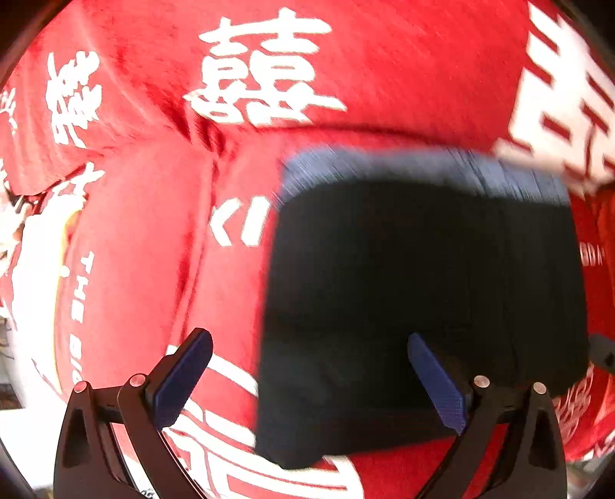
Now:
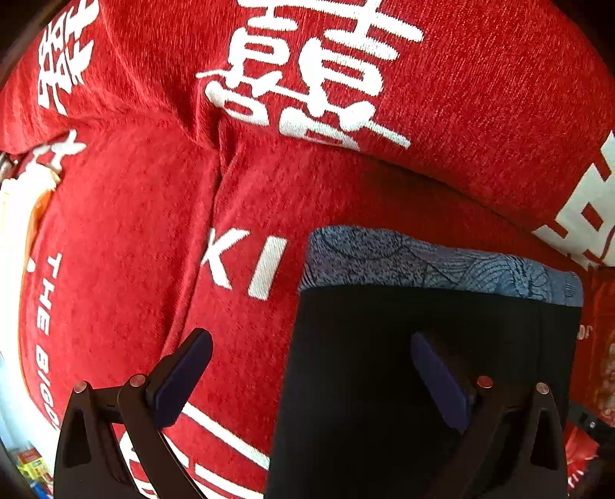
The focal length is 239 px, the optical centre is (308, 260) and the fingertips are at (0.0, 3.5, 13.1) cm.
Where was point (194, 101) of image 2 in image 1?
[186, 116]
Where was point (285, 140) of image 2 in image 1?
[259, 131]
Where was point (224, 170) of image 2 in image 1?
[219, 163]
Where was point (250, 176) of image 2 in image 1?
[238, 162]
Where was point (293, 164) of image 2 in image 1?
[268, 145]
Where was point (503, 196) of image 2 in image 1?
[440, 122]
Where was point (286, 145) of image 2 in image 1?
[261, 134]
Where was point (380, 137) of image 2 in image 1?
[323, 108]
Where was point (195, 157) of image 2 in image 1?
[195, 159]
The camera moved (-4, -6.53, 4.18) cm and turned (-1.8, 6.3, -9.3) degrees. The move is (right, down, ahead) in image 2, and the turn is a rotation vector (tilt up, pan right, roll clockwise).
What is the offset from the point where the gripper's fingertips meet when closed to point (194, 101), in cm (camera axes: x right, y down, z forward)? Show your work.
In image 1: (186, 116)
Lens distortion: too large to triangulate
Depth by eye ~ 18.3 cm
Right of the camera ~ -11.7 cm
Down from the camera ~ -16.3 cm
From the fingertips = (right, down, depth) - fingertips = (-11.7, -16.3, 18.3) - (0.0, 3.5, 13.1) = (-11.7, -19.8, 5.2) cm
If I closed now, would that point be between the fingertips? no
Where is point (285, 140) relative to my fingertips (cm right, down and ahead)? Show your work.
In image 1: (259, 131)
Lens distortion: large, but it mostly cancels out here
Without the rotation = (259, 131) rotated by (1.8, -6.3, 9.3) degrees = (253, 109)
Disparity in x = 253 - 285 = -32 px
Pixels from centre = 253 - 308 = -55 px
Depth = (focal length * move right - pixels from centre * move ahead) / disparity = (239 * (-4) - (-55) * 4.18) / (-32) = (-956 - (-229.9)) / (-32) = -726.1 / (-32) = 22.7 cm
Right of the camera ~ -2.4 cm
Down from the camera ~ -12.6 cm
From the fingertips = (right, down, depth) - fingertips = (-2.4, -12.6, 22.7) - (0.0, 3.5, 13.1) = (-2.4, -16.1, 9.6) cm
If I closed now, would that point be between the fingertips? no
